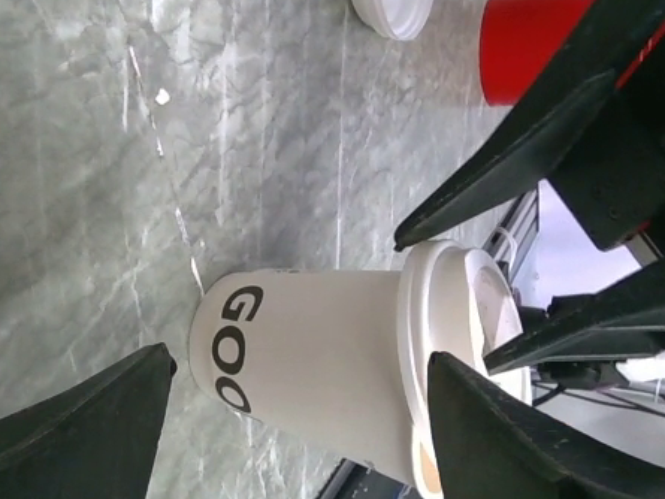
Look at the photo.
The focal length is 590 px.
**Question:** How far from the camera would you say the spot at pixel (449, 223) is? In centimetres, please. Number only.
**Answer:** 22.5

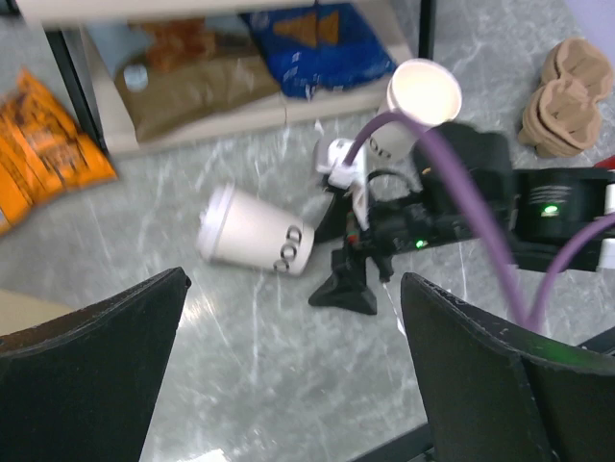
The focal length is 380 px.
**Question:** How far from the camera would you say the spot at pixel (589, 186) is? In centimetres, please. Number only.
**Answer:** 28.9

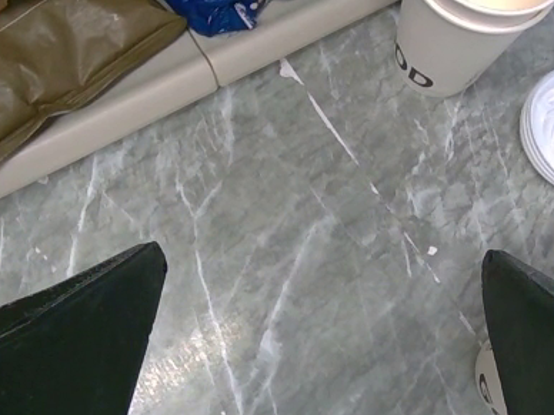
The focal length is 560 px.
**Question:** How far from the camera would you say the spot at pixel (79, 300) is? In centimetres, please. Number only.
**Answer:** 11.0

